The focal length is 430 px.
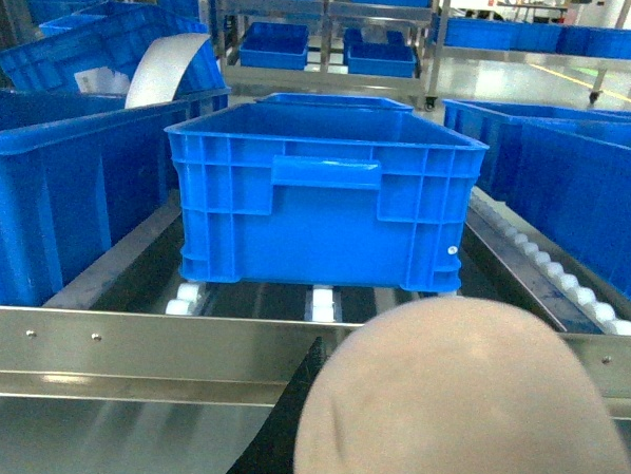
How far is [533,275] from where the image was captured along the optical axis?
481 millimetres

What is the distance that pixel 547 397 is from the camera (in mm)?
71

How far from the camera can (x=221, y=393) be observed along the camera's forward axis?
0.40 meters

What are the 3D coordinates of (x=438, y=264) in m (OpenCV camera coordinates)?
(0.132, 0.030, 0.450)

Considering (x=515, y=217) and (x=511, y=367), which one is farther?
(x=515, y=217)

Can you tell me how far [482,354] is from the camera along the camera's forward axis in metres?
0.08

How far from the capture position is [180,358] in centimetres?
38.0

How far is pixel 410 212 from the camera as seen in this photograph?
426 millimetres

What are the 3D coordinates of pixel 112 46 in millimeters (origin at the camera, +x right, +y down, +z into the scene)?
(-371, -348, 788)

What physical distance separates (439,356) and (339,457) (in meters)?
0.03

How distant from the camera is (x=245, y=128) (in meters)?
0.76

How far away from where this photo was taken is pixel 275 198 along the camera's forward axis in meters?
0.42

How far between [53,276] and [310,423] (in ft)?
1.33

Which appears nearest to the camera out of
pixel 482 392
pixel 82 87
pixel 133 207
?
pixel 482 392

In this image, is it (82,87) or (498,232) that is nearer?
(498,232)

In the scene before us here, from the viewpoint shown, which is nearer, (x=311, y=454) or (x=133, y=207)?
(x=311, y=454)

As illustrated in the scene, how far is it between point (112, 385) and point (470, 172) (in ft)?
1.30

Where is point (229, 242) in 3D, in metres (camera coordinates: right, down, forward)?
(-0.089, 0.006, 0.445)

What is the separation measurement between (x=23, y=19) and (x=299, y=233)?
1.01 metres

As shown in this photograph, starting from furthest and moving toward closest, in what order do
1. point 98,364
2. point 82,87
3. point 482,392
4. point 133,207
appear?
point 82,87 → point 133,207 → point 98,364 → point 482,392

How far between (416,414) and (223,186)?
37.3 cm

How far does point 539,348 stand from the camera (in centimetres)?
7.8

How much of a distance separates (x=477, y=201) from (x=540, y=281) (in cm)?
25.5
